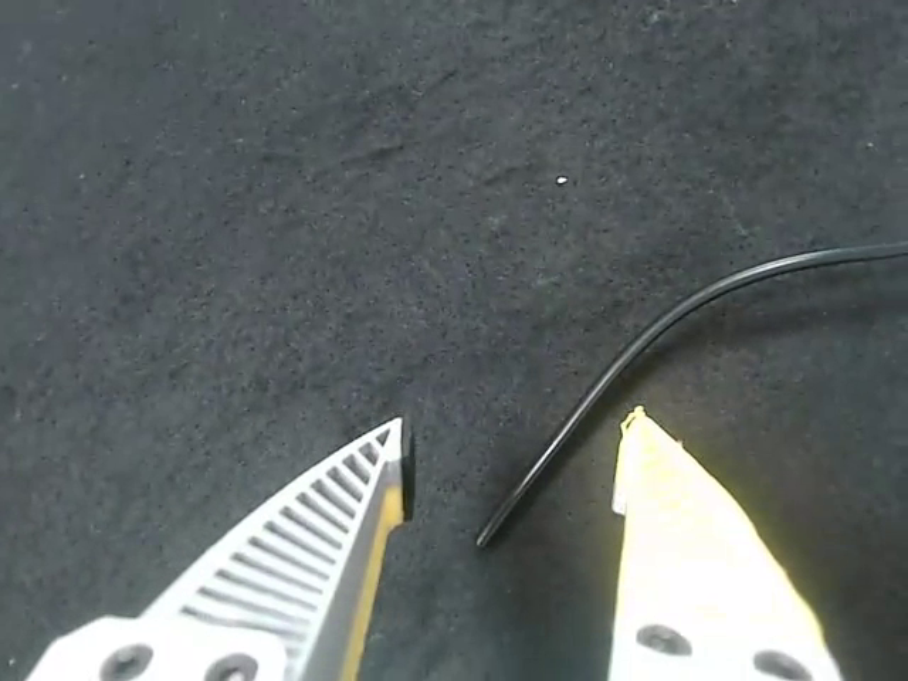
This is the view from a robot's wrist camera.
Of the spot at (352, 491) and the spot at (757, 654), the spot at (352, 491) is lower.
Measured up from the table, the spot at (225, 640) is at 74 mm.
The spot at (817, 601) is 0 mm above the table.
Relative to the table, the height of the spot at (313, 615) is 65 mm.
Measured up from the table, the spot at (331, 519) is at 50 mm.
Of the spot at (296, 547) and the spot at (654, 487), the spot at (654, 487) is lower.
